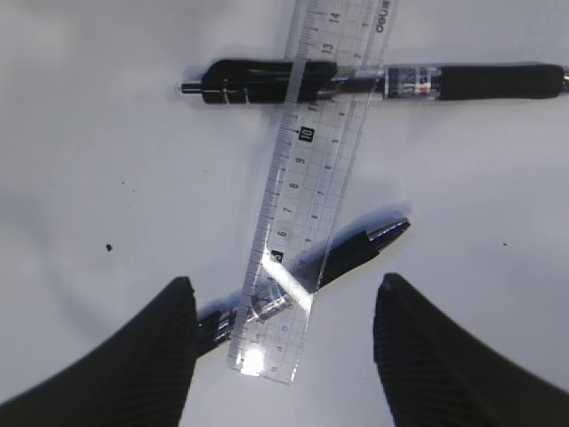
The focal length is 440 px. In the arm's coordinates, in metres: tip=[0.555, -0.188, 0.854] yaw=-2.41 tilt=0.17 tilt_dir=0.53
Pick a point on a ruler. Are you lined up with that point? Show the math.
Ruler: pixel (344, 33)
Spot straight below the gripper: (300, 214)
Error right in the image ≈ 0.012 m
Error up in the image ≈ 0.064 m
Image right, in the arm's axes = (cos(yaw), sin(yaw)) = (cos(-2.41), sin(-2.41)) = (-0.744, -0.668)
Image up, in the arm's axes = (-sin(yaw), cos(yaw)) = (0.668, -0.744)
Move = error right · image right + error up · image up = 0.012 · (-0.744, -0.668) + 0.064 · (0.668, -0.744) = (0.034, -0.056) m
Goal = tip + move = (0.555, -0.188) + (0.034, -0.056) = (0.589, -0.244) m
Distance to move = √(0.034² + (-0.056)²) = 0.066 m
Lined up (within 0.02 m)? 0.066 ≥ 0.02, so no
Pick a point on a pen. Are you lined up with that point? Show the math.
Pen: pixel (364, 245)
Spot straight below the gripper: (300, 214)
Error right in the image ≈ 0.024 m
Error up in the image ≈ -0.012 m
Image right, in the arm's axes = (cos(yaw), sin(yaw)) = (cos(-2.41), sin(-2.41)) = (-0.744, -0.668)
Image up, in the arm's axes = (-sin(yaw), cos(yaw)) = (0.668, -0.744)
Move = error right · image right + error up · image up = 0.024 · (-0.744, -0.668) + (-0.012) · (0.668, -0.744) = (-0.026, -0.007) m
Goal = tip + move = (0.555, -0.188) + (-0.026, -0.007) = (0.529, -0.195) m
Distance to move = √((-0.026)² + (-0.007)²) = 0.027 m
Lined up (within 0.02 m)? 0.027 ≥ 0.02, so no
